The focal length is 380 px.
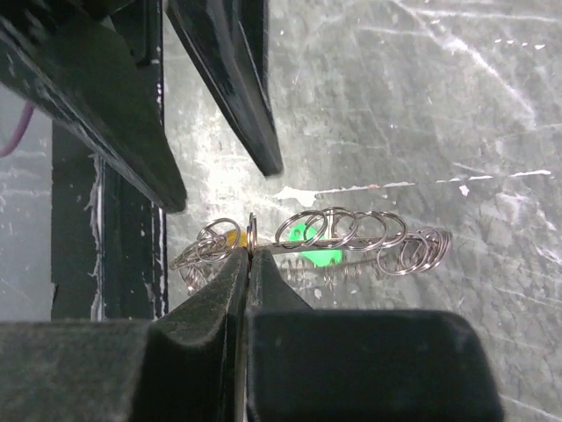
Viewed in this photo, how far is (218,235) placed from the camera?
0.33 metres

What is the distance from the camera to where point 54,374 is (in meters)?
0.03

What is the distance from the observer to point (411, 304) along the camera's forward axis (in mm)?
302

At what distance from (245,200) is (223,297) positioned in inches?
9.60

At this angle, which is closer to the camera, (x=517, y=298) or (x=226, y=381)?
(x=226, y=381)

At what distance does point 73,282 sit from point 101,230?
56 mm

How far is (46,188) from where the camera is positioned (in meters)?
0.37

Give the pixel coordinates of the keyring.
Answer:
(346, 230)

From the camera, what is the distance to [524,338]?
0.28 m

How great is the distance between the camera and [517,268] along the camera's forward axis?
291 millimetres

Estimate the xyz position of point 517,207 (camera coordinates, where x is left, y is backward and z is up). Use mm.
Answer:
(-181, -296, 2)

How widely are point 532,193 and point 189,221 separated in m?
0.28

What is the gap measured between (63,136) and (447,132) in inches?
13.97

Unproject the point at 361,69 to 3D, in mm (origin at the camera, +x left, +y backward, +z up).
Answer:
(-69, -328, 121)

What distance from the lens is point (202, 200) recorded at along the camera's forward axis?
0.34 meters

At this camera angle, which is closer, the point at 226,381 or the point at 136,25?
the point at 226,381

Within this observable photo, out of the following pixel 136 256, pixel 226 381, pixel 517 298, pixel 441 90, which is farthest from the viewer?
pixel 136 256

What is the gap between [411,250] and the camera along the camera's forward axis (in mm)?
306
